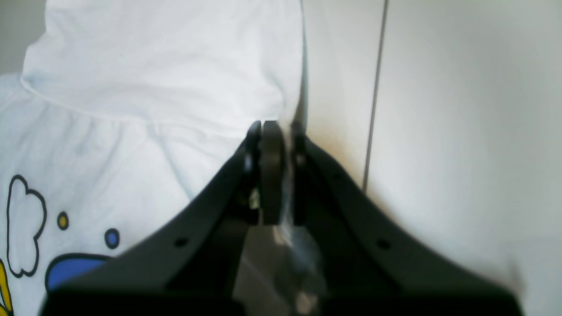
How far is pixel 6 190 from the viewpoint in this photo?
0.159m

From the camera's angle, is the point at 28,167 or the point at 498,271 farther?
the point at 28,167

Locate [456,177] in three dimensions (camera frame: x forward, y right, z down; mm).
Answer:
(101, 74, 8)

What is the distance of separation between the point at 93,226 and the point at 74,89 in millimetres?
89

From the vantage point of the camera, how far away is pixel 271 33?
5.01 inches

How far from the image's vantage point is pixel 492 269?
95mm

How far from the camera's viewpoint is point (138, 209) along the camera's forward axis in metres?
0.136

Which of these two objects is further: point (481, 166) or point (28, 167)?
point (28, 167)

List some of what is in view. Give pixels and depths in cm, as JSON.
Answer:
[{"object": "sleeve", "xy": [162, 57], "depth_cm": 14.3}]

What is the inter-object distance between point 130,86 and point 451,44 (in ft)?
0.565

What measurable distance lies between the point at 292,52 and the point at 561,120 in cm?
11.7

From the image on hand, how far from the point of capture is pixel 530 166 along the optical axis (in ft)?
0.312

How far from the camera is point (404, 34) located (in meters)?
0.111

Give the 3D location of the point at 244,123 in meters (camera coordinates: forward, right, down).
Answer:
(0.128, -0.020, -0.018)

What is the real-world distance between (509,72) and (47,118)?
256 mm

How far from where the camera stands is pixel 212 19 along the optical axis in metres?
0.137

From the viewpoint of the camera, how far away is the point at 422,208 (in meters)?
0.103

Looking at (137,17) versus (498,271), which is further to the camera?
(137,17)
